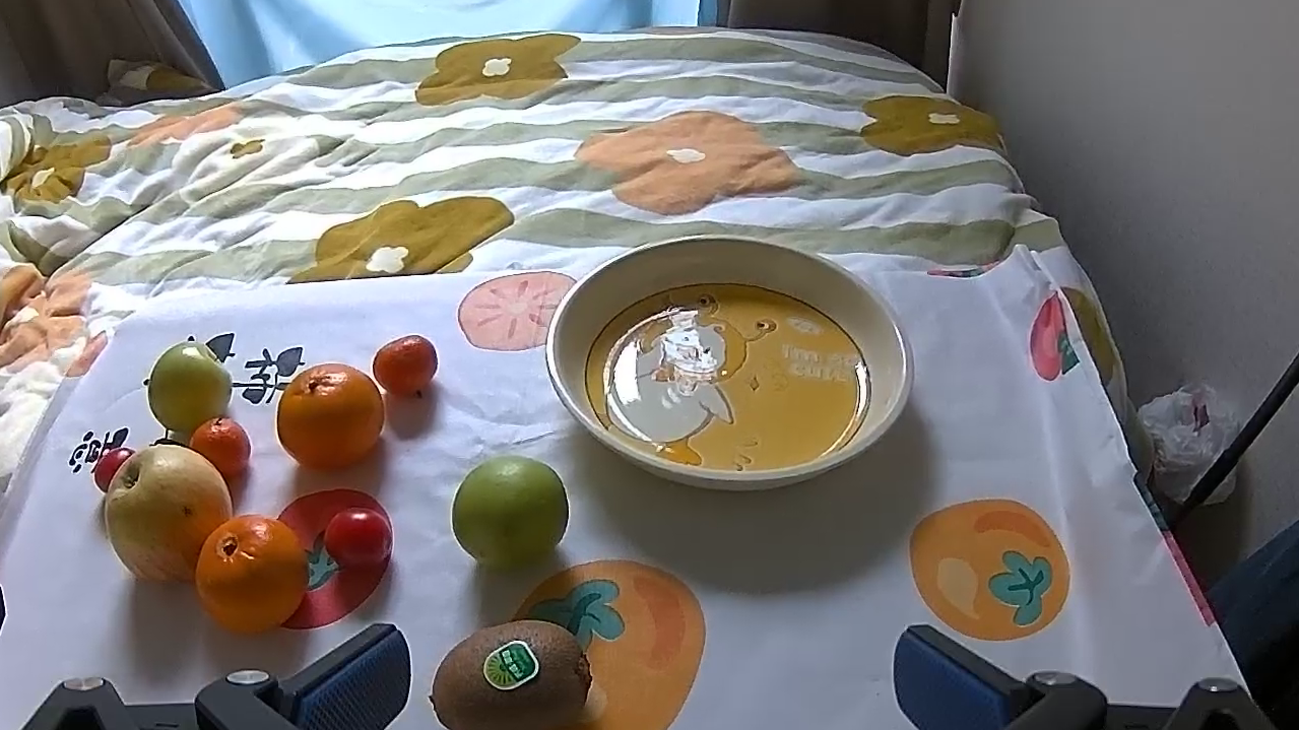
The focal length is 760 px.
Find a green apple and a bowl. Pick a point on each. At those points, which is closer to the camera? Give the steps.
Green apple: pixel (509, 513), depth: about 32.6 cm
Bowl: pixel (723, 361), depth: about 43.8 cm
Depths: 32.6 < 43.8
Closer: green apple
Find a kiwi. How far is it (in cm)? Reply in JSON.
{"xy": [520, 678], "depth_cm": 28.4}
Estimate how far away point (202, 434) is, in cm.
37.7
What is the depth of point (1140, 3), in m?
0.741
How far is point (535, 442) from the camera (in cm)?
40.8
